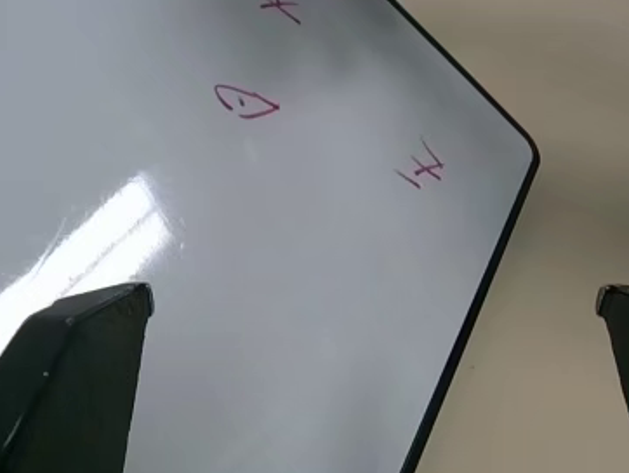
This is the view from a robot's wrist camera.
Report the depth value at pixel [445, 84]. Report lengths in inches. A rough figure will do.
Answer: roughly 13 in
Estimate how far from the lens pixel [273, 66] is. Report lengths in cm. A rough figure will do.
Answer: roughly 26 cm
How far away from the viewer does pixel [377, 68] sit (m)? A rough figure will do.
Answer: roughly 0.30 m
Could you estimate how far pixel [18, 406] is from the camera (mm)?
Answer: roughly 64 mm
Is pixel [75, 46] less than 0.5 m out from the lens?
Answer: yep
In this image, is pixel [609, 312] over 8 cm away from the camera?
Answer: yep
